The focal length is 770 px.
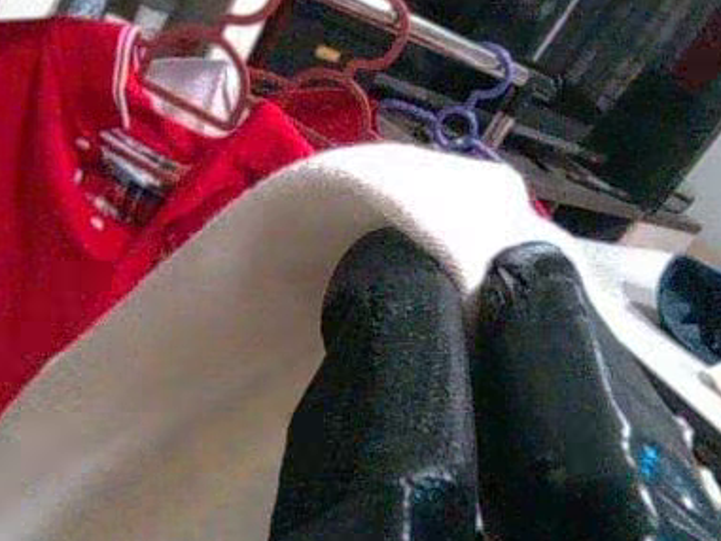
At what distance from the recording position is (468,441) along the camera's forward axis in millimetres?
61

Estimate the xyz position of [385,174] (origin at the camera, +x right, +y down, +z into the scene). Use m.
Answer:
(0.003, -0.011, 0.087)

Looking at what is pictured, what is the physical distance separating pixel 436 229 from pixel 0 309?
608mm

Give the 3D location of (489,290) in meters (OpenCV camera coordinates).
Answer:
(0.013, 0.002, 0.079)

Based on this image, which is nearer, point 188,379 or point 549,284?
point 549,284

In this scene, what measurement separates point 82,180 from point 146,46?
114 mm

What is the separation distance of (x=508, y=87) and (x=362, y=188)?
27.80 inches

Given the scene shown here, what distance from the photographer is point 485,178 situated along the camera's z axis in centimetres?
9.1

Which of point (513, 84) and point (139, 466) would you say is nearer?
point (139, 466)

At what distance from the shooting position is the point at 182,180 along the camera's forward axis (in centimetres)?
56.2

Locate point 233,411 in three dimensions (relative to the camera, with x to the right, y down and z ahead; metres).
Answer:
(-0.018, 0.020, 0.110)

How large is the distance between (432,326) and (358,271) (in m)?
0.01

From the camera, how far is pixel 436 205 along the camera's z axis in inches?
3.26

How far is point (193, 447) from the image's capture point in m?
0.11

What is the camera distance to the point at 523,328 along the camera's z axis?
0.07m

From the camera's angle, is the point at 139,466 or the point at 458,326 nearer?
the point at 458,326

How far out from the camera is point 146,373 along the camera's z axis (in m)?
0.11

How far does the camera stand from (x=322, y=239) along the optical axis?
9.3 cm

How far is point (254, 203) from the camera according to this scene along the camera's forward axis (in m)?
0.10

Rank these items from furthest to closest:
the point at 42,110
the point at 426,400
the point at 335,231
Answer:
the point at 42,110, the point at 335,231, the point at 426,400

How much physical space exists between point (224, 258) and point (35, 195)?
525mm

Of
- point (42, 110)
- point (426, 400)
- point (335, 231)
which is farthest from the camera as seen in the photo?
point (42, 110)
